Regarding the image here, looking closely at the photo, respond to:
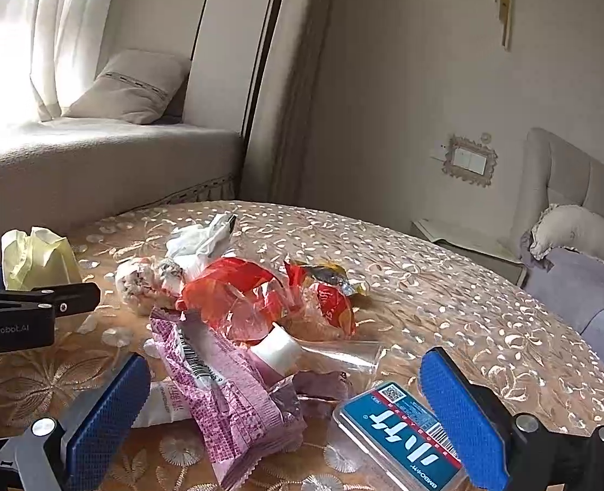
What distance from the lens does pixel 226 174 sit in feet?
3.241

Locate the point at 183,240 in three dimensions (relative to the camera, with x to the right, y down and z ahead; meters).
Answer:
(-0.117, -0.005, 0.316)

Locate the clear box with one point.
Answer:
(401, 445)

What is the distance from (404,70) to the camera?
4.378ft

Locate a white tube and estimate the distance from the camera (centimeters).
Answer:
(281, 349), 20.8 centimeters

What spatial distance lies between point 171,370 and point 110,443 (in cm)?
9.2

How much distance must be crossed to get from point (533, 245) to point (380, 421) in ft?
4.535

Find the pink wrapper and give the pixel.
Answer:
(232, 412)

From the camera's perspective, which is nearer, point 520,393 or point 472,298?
point 520,393

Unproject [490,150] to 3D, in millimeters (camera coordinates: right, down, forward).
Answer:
(910, -467, 1393)

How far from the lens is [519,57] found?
121.1 cm

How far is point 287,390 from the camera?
165mm

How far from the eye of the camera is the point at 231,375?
0.538 feet

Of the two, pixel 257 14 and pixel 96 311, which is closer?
pixel 96 311

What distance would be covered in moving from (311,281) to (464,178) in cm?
144.8

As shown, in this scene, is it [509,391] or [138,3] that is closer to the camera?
[509,391]

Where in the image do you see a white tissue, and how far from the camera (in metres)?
(199, 238), 0.318 metres

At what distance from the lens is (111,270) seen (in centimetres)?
30.3

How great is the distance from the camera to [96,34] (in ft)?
3.187

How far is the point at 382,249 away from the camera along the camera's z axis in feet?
1.858

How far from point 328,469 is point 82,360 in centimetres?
17.6
